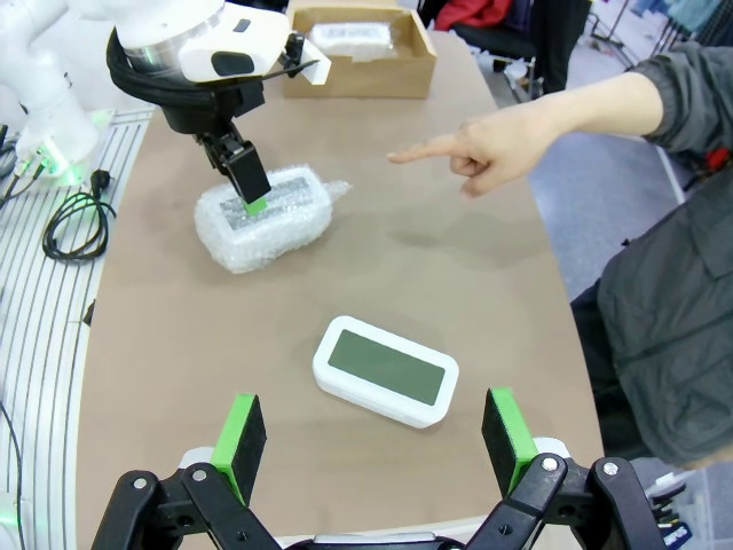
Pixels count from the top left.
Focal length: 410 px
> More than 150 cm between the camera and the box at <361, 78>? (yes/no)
No.
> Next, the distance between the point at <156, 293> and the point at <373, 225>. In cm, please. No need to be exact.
28 cm.
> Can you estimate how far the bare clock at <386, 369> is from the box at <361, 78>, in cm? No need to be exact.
47 cm.
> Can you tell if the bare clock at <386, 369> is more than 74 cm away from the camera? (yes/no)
No.
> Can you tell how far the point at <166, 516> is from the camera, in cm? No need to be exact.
8 cm.
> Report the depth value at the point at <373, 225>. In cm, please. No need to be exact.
53 cm.
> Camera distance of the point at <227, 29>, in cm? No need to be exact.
26 cm.
